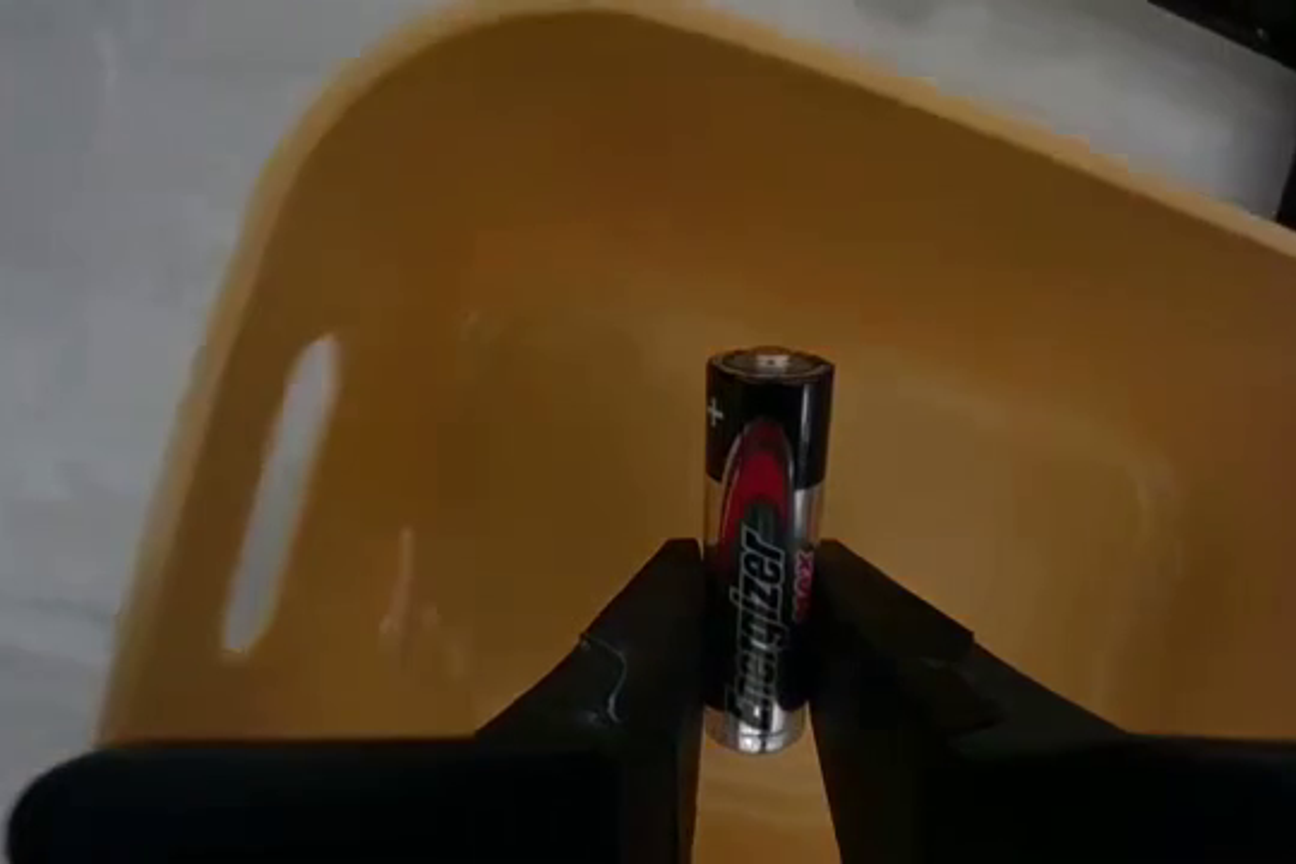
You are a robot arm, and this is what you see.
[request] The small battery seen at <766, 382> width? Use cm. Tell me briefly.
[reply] roughly 1.2 centimetres
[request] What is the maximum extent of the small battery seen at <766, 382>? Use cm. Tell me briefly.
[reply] 4.8 centimetres or so.
